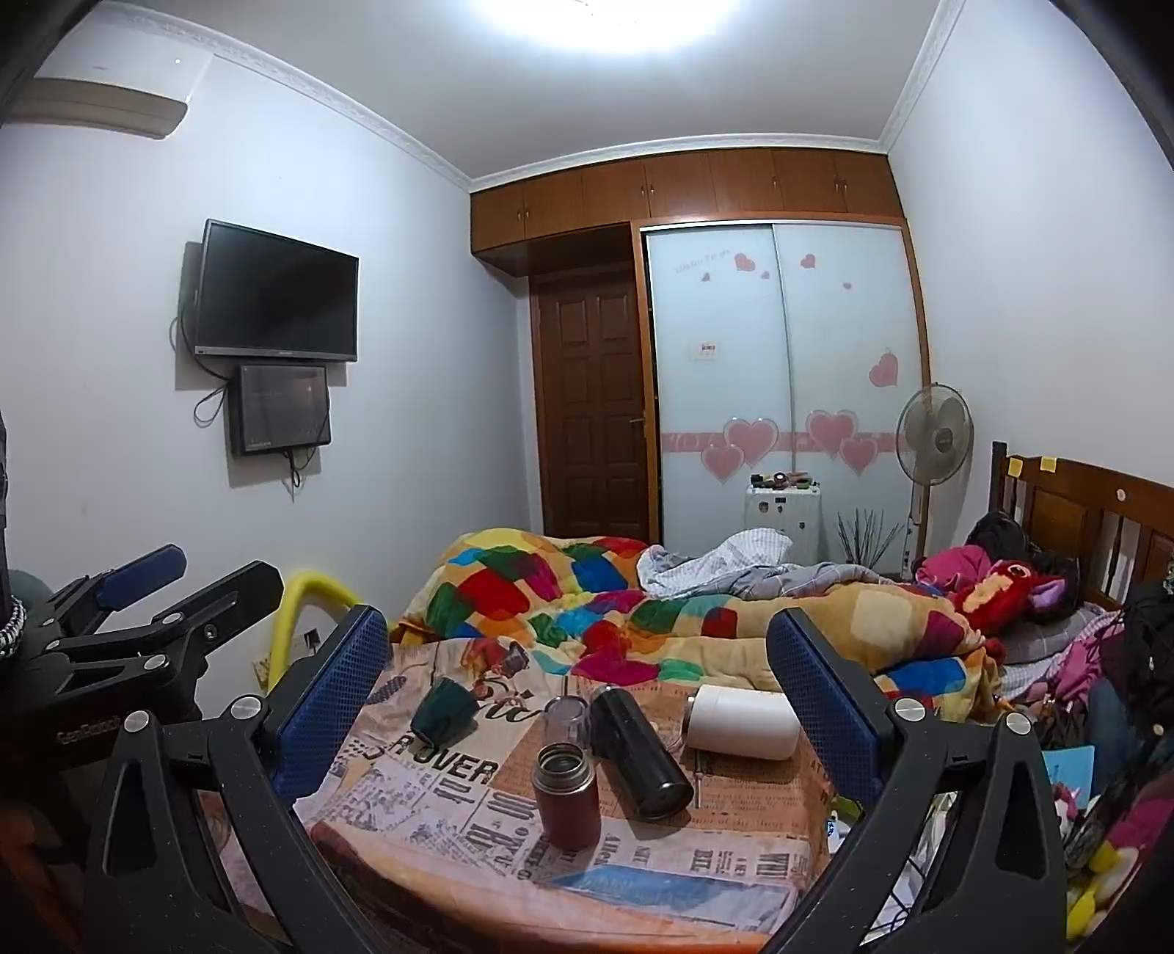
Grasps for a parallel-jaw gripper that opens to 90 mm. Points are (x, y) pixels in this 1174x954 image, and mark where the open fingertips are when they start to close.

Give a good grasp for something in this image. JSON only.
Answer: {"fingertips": [[522, 787], [607, 776]]}

